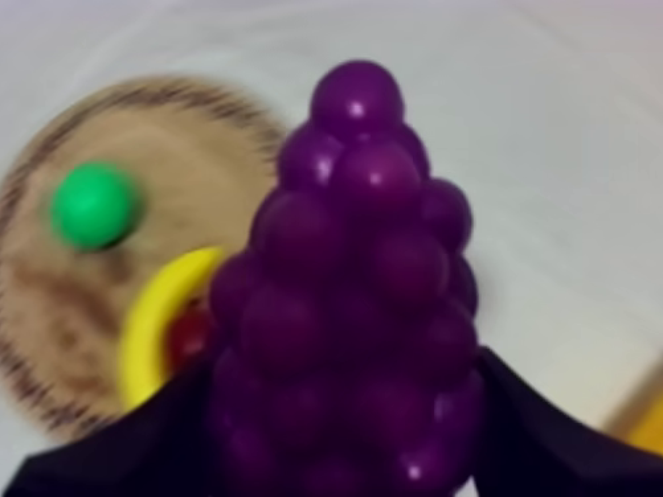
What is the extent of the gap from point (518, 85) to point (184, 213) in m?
0.30

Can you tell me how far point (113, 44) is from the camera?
1.389ft

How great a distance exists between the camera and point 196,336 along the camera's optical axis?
316mm

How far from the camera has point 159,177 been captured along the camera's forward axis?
39.1cm

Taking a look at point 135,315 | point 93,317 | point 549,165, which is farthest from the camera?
point 549,165

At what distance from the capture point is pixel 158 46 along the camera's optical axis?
421mm

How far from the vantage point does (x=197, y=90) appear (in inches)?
15.82

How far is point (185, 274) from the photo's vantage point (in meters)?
0.34

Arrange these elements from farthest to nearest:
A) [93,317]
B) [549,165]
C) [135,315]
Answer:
[549,165]
[93,317]
[135,315]

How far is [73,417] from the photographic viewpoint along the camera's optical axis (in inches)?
13.29

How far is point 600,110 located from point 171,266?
0.38 metres

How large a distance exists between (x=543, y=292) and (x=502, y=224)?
6.2cm

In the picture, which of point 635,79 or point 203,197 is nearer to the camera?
point 203,197

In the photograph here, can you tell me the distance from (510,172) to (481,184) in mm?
28

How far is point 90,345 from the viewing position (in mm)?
358

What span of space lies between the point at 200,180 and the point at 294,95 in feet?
0.34

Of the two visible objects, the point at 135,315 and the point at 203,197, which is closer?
the point at 135,315

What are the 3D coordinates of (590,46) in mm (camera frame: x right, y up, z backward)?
(248, 197, -424)

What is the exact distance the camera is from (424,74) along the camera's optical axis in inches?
16.24

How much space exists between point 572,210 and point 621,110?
12.3cm

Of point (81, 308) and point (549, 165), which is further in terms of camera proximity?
point (549, 165)

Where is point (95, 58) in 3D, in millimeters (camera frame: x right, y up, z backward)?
(-221, 175, -420)

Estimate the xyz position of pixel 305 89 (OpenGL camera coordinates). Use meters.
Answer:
(-0.023, 0.131, -0.409)
